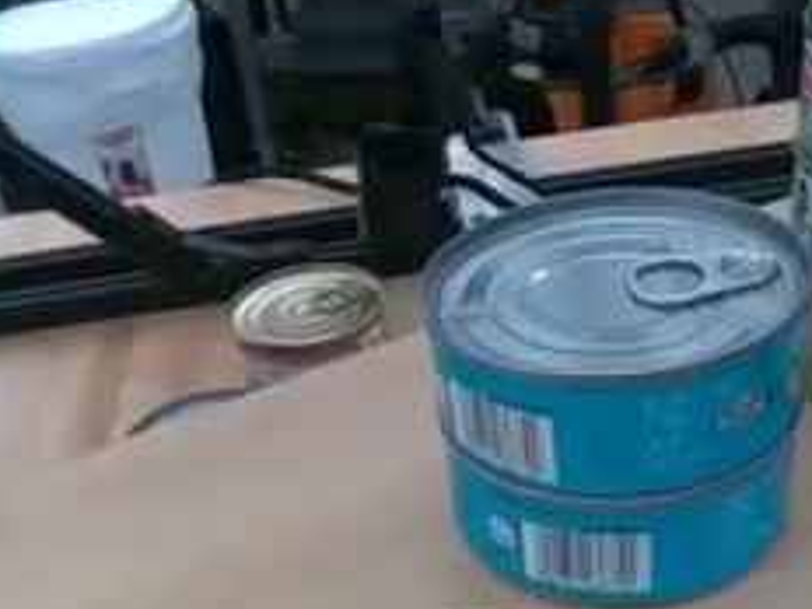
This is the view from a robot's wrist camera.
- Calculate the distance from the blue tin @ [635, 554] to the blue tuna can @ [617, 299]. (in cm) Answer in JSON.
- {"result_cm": 5.5}
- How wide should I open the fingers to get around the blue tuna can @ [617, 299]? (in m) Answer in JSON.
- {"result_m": 0.075}
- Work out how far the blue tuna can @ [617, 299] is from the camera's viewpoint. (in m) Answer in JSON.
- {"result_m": 0.243}
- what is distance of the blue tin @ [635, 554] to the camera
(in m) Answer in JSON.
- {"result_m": 0.242}
